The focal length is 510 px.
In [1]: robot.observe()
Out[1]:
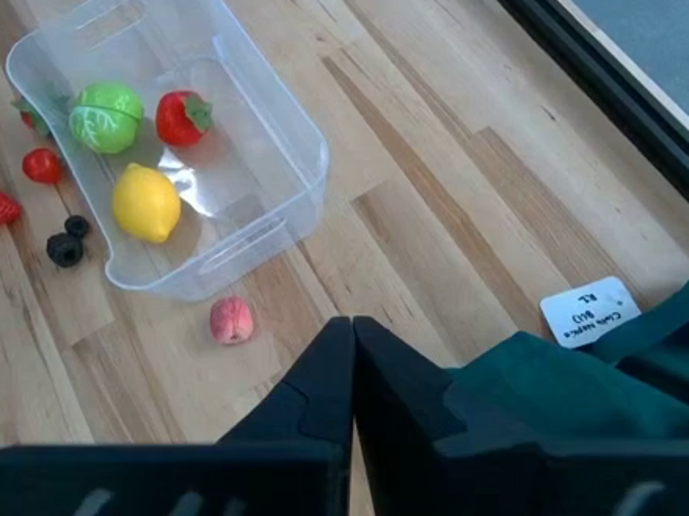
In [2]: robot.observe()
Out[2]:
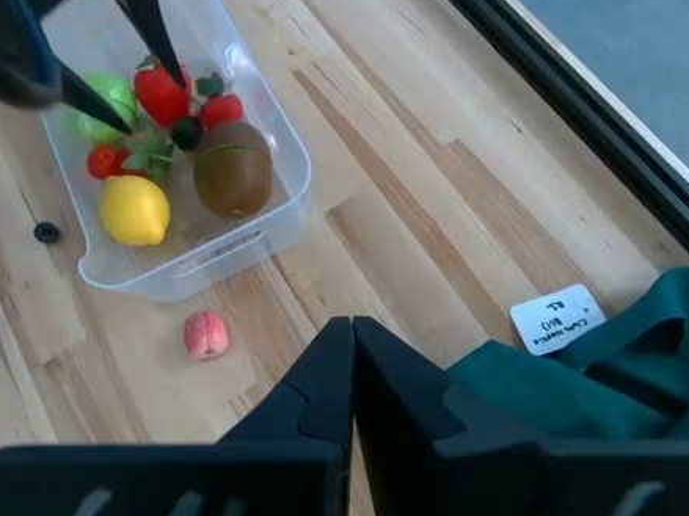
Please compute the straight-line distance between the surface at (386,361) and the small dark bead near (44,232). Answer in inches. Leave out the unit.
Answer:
14.2
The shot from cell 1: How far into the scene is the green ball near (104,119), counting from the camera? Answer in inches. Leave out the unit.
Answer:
13.7
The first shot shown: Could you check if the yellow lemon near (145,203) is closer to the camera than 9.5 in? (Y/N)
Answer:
N.
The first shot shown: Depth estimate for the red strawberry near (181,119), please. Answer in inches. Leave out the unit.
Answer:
14.2
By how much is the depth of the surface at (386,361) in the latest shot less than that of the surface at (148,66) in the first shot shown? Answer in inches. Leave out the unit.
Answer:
12.7
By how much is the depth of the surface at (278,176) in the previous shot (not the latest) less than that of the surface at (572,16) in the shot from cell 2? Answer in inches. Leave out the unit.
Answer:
44.4
